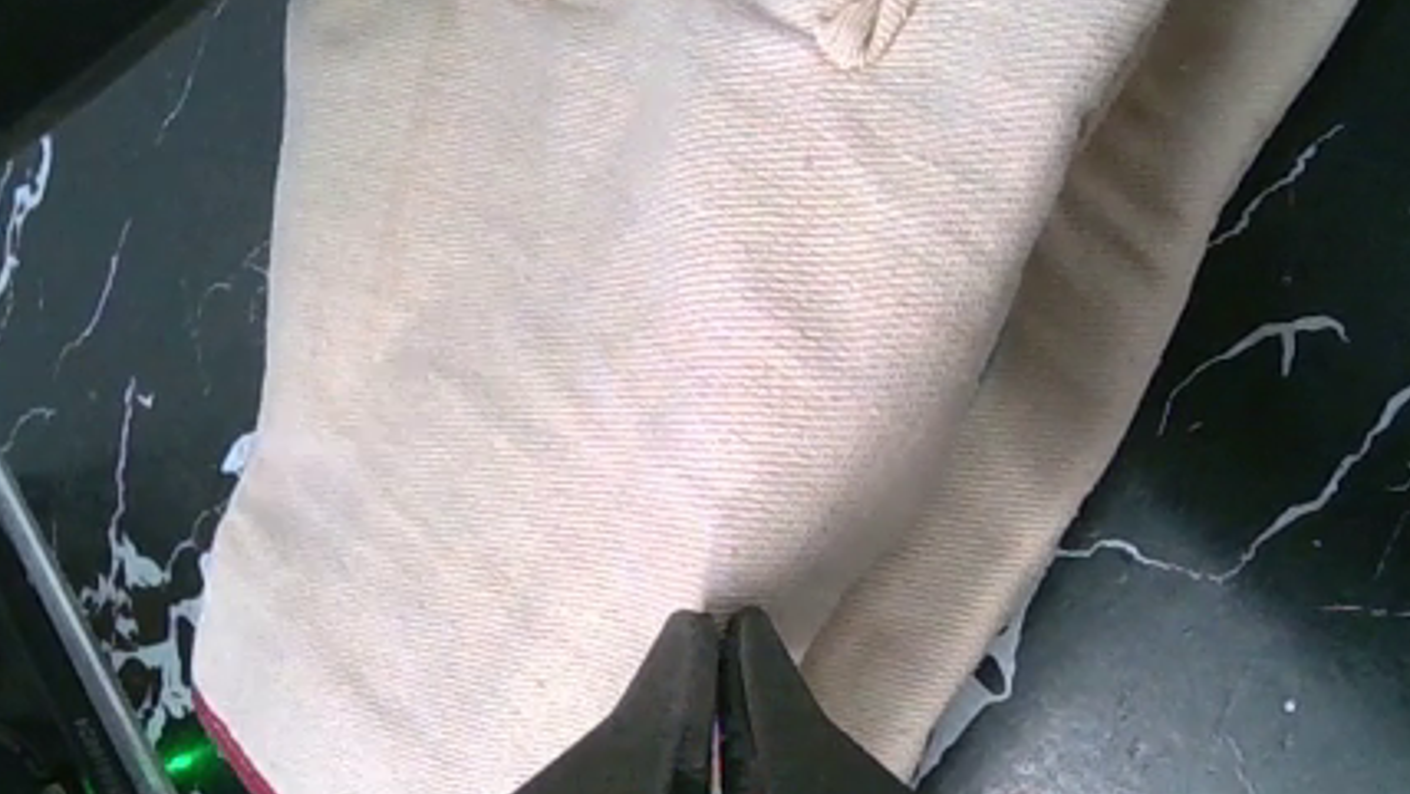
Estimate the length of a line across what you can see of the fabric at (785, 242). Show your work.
Actual size ≈ 13.8 cm
Opposite edges: (282, 174), (1183, 297)
Size in the image = √((1183 − 282)² + (297 − 174)²) = 909 px
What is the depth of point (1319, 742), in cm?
17.2
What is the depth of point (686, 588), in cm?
15.6
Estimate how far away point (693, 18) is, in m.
0.165
